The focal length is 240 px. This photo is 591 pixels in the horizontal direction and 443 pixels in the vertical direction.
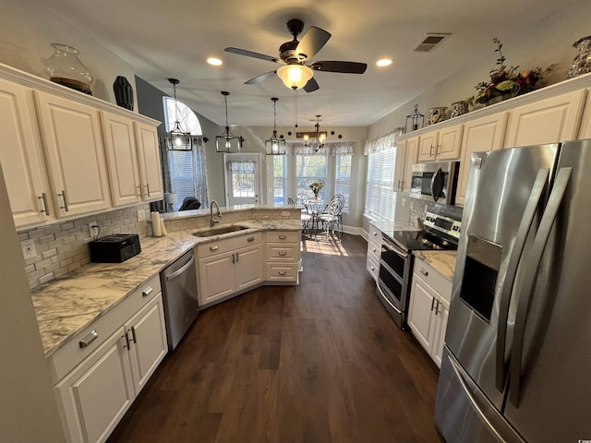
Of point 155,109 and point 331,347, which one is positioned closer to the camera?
point 331,347

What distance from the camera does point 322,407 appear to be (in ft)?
5.74

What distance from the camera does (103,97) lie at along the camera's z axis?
2.32 metres

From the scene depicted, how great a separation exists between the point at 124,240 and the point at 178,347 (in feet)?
3.67

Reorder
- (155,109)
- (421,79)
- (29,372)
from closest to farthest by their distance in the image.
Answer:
(29,372), (421,79), (155,109)

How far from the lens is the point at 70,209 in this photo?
1534 millimetres

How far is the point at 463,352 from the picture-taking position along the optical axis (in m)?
1.34

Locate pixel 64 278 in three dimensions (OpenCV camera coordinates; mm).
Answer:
(-1642, 403, 1725)

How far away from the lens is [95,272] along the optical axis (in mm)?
1816

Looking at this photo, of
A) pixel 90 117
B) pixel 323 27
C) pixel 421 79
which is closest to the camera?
pixel 90 117

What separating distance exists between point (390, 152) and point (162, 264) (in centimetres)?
447

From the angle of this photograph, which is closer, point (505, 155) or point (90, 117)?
point (505, 155)

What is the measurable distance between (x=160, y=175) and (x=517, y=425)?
311 cm

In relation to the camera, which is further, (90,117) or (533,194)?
(90,117)

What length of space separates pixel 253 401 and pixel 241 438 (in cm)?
25

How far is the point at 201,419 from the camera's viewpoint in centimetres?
166

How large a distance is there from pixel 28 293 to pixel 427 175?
3015mm

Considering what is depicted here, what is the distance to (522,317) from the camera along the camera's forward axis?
36.6 inches

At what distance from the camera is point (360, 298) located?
10.6ft

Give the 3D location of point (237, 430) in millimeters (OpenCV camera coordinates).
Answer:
(-378, 1368, 1589)

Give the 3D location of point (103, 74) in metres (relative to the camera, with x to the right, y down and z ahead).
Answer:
(-1.83, -1.40, 2.32)

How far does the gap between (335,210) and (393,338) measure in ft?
13.7

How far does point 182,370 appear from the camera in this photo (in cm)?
205
